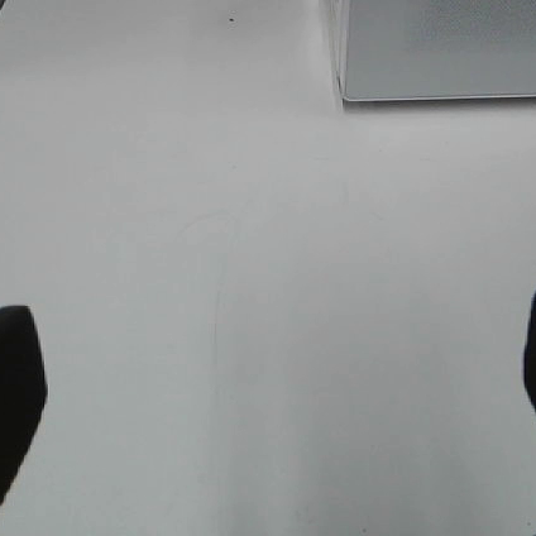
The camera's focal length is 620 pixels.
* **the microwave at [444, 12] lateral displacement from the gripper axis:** Right 12.2 cm
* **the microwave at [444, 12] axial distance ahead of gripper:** 37.7 cm
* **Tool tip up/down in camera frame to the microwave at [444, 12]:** Up
